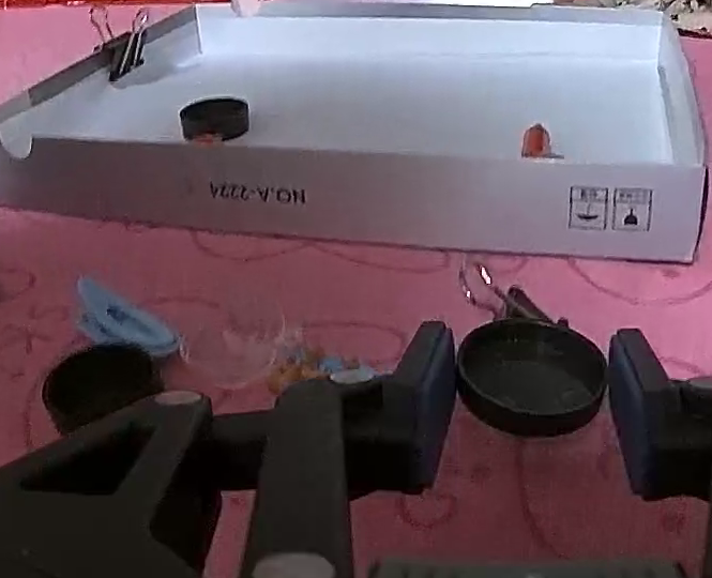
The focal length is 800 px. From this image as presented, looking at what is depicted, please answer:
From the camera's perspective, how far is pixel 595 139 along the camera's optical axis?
0.335 metres

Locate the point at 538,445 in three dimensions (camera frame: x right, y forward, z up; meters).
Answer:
(0.043, 0.190, -0.039)

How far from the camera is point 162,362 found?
0.232m

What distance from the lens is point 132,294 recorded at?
0.265 metres

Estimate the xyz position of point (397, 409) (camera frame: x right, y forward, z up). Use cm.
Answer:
(0.5, 10.0, -1.5)

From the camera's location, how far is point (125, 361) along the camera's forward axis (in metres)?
0.218

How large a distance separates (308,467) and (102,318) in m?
0.165

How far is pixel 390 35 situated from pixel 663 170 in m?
0.268

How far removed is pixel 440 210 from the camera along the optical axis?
0.263 m

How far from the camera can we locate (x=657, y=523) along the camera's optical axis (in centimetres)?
16.3

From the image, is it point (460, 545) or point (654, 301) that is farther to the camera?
point (654, 301)

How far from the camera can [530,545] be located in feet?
0.541

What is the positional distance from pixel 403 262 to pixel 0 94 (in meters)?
0.346

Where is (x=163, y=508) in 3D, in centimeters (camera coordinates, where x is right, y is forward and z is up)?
(-1.9, 7.5, -2.2)

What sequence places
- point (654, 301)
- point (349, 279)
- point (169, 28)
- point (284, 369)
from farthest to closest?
point (169, 28), point (349, 279), point (654, 301), point (284, 369)

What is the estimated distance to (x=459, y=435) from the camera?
0.645ft

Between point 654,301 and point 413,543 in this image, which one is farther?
point 654,301

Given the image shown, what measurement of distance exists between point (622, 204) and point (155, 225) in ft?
0.570

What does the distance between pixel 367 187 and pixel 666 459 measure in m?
0.188

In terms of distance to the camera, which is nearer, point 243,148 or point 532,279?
point 532,279

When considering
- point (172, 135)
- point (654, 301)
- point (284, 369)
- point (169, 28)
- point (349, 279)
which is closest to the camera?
point (284, 369)

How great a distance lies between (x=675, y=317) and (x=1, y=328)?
0.217 metres

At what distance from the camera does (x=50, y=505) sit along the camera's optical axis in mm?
71
